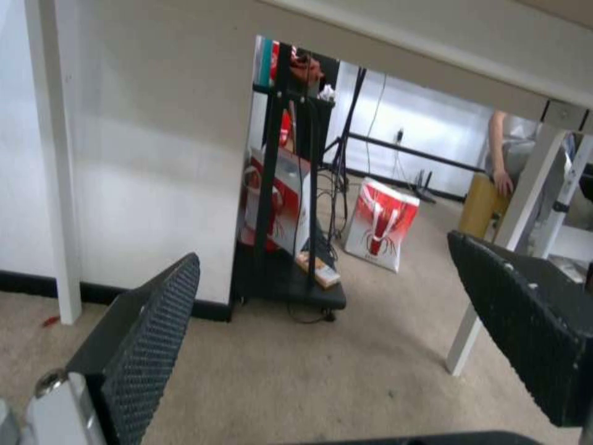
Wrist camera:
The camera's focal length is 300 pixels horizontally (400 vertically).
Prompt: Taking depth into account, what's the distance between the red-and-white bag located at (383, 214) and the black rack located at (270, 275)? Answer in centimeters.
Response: 65.8

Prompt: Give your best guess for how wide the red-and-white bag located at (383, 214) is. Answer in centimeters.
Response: 27.0

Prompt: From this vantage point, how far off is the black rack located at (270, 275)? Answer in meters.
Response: 1.070

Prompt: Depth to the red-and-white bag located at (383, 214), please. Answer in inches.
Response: 56.8

